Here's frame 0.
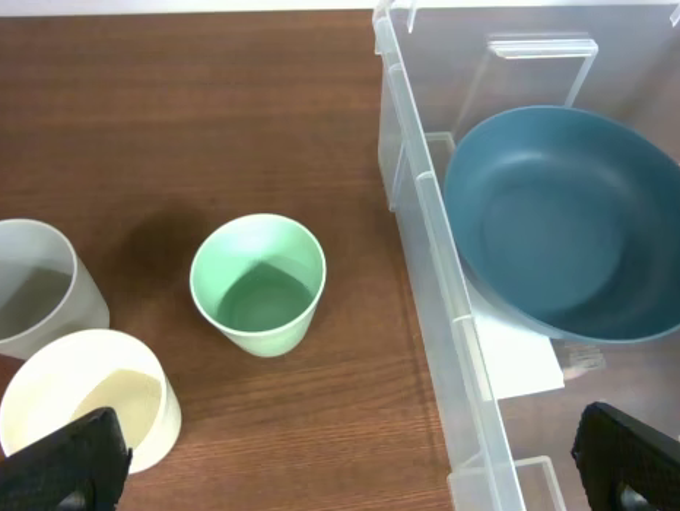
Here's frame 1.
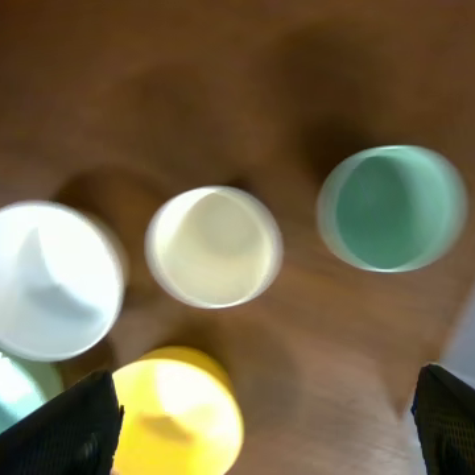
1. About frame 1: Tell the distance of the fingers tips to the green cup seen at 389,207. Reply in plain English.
25.8 cm.
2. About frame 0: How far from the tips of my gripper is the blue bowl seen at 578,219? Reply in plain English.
About 37.3 cm from the blue bowl seen at 578,219.
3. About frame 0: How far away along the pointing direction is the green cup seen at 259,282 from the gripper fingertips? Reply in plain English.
Roughly 23.1 cm.
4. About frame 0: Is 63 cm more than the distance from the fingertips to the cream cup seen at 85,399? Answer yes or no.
Yes.
